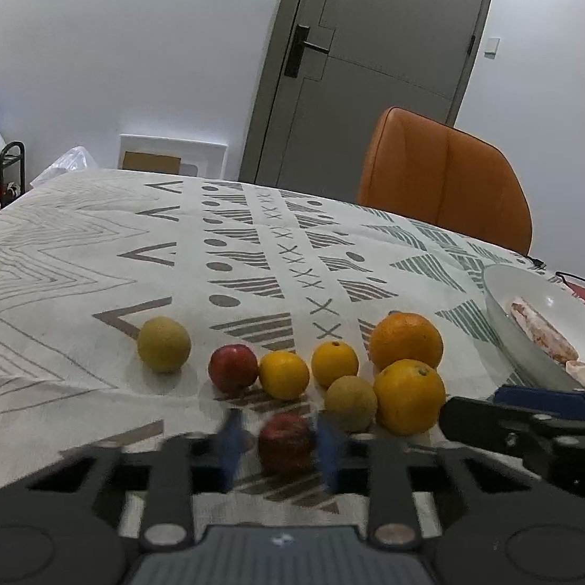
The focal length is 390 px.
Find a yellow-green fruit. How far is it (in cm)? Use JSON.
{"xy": [164, 344], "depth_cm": 17.6}
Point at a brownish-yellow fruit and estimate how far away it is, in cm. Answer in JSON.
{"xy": [351, 403], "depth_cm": 17.5}
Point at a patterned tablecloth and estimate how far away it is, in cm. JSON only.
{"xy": [21, 344], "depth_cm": 16.8}
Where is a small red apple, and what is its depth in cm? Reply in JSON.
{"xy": [286, 441], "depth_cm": 14.0}
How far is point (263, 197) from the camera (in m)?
0.426
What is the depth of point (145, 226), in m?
0.305
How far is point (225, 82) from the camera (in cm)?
132.5
